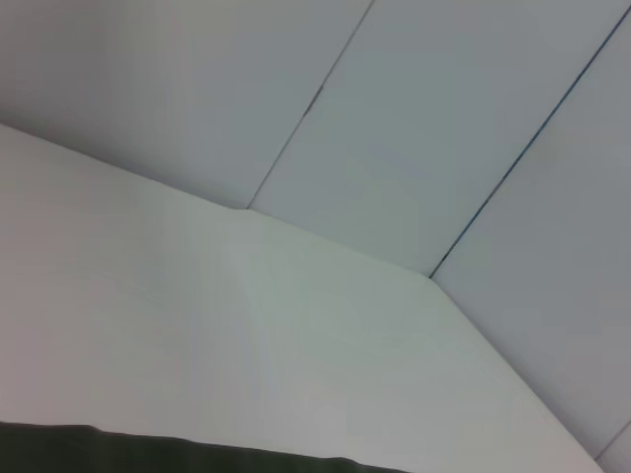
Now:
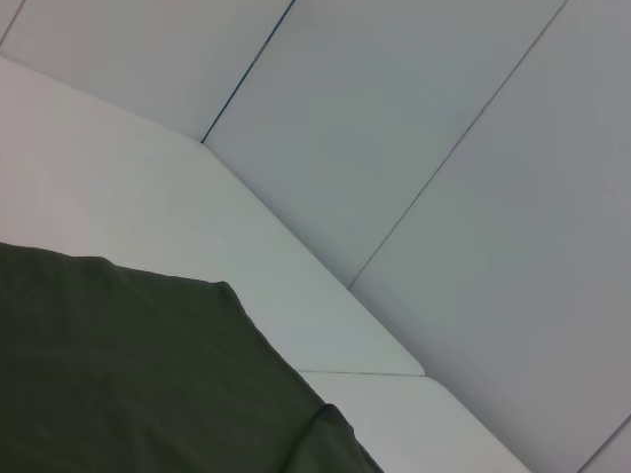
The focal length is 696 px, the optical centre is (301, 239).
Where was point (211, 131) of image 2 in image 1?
[440, 266]
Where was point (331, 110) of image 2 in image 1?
[576, 254]
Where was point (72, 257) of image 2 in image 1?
[322, 459]
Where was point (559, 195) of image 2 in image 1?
out of view
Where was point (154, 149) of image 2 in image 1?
[386, 295]
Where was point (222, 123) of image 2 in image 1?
[452, 258]
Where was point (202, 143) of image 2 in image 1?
[430, 278]
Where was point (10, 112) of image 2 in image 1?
[262, 276]
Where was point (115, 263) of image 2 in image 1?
[358, 462]
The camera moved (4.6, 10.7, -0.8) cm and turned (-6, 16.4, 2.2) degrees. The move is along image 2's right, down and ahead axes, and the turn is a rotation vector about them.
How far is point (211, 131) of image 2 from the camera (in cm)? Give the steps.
Match in image 1: (440, 266)
Lens distortion: small
Corrected for the turn = (440, 266) rotated by (6, -16.4, -2.2) degrees = (238, 191)
Parallax in y = 191 - 131 = 60 px
Pixels from centre = 191 - 239 = -48 px
Depth = (focal length × move down - pixels from centre × move ahead) / parallax = (696 × 10.7 - (-48) × (-0.8)) / 60 = (7447.2 - 38.4) / 60 = 7408.8 / 60 = 123.5 cm
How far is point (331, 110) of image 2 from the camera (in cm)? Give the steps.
Match in image 1: (576, 254)
Lens distortion: small
Corrected for the turn = (576, 254) rotated by (6, -16.4, -2.2) degrees = (363, 176)
Parallax in y = 176 - 110 = 66 px
Pixels from centre = 176 - 239 = -63 px
Depth = (focal length × move down - pixels from centre × move ahead) / parallax = (696 × 10.7 - (-63) × (-0.8)) / 66 = (7447.2 - 50.4) / 66 = 7396.8 / 66 = 112.1 cm
